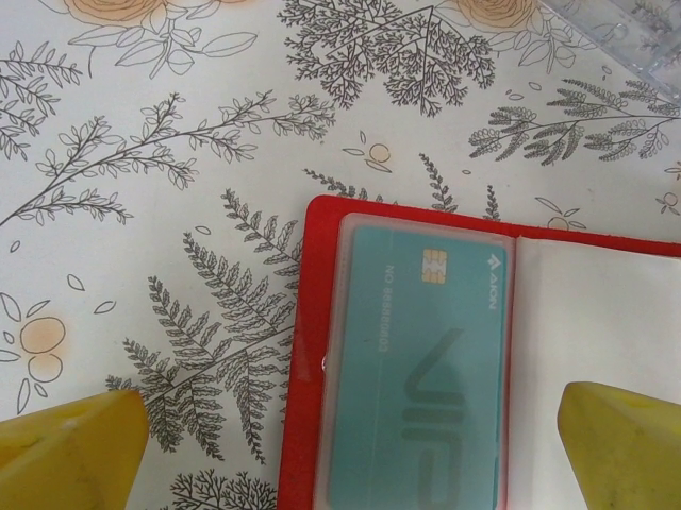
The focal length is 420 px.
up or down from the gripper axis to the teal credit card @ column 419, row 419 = down
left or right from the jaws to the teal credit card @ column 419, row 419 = right
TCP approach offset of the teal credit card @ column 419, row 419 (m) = 0.023
